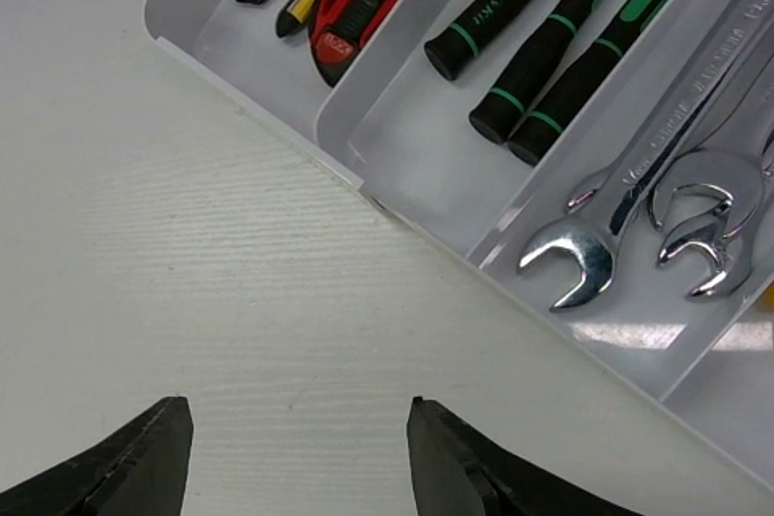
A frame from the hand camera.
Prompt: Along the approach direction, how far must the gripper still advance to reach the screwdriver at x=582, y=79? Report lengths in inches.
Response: Looking down the gripper's axis, the fingertips are behind the screwdriver at x=582, y=79 by 5.5 inches.

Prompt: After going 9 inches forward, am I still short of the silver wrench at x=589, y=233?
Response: no

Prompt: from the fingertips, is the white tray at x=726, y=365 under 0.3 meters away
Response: yes

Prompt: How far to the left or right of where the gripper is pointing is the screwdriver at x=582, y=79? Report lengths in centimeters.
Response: The left/right gap between the gripper fingers and the screwdriver at x=582, y=79 measures 10.5 centimeters to the right.

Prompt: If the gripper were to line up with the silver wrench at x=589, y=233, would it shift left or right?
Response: For alignment with the silver wrench at x=589, y=233, the direction of travel is right.

